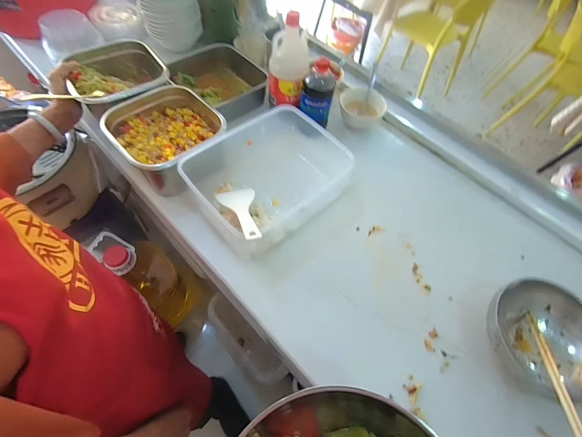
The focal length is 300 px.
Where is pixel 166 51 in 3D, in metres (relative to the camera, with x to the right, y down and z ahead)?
(-0.337, -0.452, 0.809)

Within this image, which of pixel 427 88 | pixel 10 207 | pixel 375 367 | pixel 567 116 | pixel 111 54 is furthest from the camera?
pixel 427 88

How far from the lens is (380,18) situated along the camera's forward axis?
1789 millimetres

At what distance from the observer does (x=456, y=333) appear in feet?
1.598

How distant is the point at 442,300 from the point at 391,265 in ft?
0.329

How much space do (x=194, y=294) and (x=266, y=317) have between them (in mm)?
890

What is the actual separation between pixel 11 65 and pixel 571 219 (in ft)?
8.065

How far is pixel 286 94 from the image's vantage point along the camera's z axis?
0.649m

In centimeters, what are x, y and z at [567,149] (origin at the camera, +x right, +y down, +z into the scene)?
(139.9, -34.8, 150.7)

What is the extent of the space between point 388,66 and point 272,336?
95.68 inches

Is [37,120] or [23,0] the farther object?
[23,0]

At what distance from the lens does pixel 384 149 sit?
67.5 centimetres

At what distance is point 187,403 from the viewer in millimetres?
579

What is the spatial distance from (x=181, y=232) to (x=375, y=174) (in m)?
0.417

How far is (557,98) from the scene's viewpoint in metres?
1.751

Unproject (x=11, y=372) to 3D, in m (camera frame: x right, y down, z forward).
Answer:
(-0.251, 0.139, 0.268)

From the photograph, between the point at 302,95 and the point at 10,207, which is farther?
the point at 302,95

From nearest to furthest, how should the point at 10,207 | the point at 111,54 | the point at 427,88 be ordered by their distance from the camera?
1. the point at 10,207
2. the point at 111,54
3. the point at 427,88

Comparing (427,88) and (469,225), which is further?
(427,88)

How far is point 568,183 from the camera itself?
129.2 cm

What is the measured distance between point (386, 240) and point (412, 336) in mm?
172

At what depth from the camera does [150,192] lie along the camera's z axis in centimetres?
57.3

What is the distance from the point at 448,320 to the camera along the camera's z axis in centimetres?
49.5
